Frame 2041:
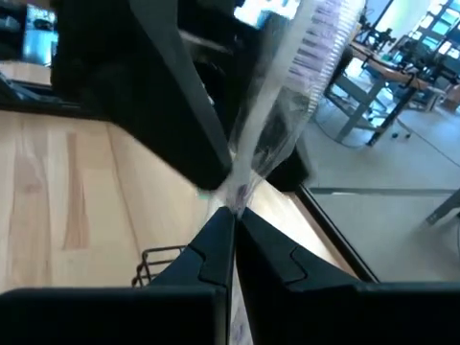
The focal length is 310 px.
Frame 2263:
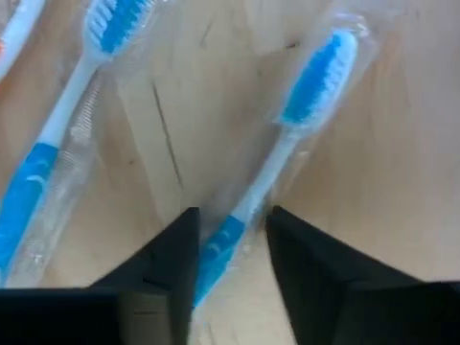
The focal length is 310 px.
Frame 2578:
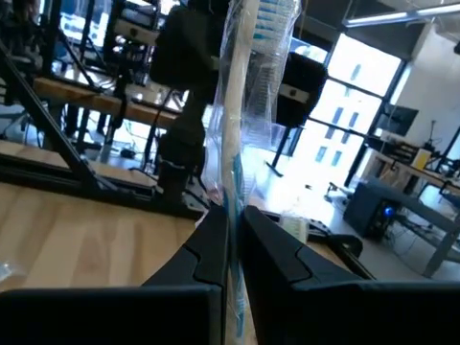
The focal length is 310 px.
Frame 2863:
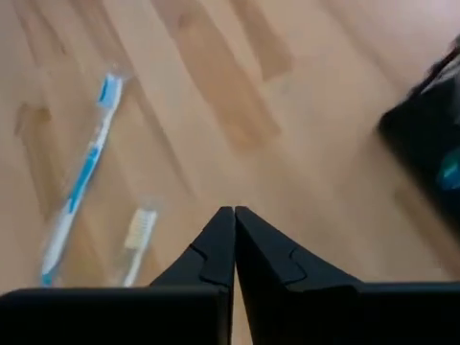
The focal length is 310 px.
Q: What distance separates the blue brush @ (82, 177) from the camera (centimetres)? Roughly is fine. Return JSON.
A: {"result_cm": 25}
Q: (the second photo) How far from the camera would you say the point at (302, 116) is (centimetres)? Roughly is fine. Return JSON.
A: {"result_cm": 9}
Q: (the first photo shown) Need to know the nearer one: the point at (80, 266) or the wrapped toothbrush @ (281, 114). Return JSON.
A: {"result": "wrapped toothbrush @ (281, 114)"}
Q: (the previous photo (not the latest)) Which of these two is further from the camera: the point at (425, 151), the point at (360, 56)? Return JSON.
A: {"result": "point at (360, 56)"}
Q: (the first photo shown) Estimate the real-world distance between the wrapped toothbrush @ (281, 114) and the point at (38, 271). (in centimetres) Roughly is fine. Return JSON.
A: {"result_cm": 33}
